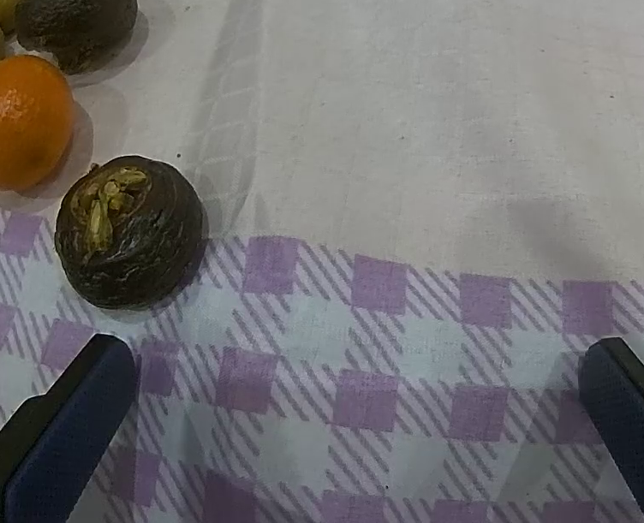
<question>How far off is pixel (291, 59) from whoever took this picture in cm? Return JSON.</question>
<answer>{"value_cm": 14.3}</answer>
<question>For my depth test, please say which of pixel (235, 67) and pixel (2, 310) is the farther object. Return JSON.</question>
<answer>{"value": "pixel (235, 67)"}</answer>
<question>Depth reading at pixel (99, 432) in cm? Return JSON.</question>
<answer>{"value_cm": 9.5}</answer>
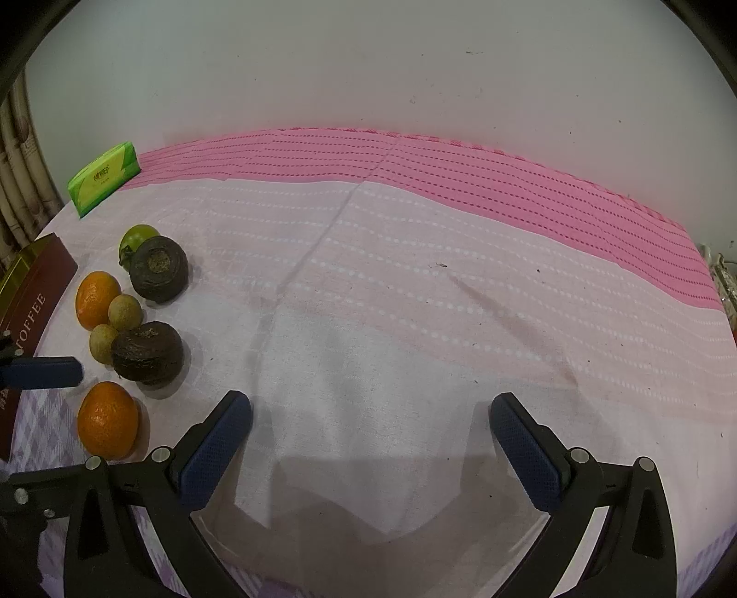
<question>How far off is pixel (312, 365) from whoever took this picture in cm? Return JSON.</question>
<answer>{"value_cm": 12.4}</answer>
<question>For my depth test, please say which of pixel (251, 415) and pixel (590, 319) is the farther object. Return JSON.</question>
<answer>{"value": "pixel (590, 319)"}</answer>
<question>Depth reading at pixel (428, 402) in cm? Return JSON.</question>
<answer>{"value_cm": 11.5}</answer>
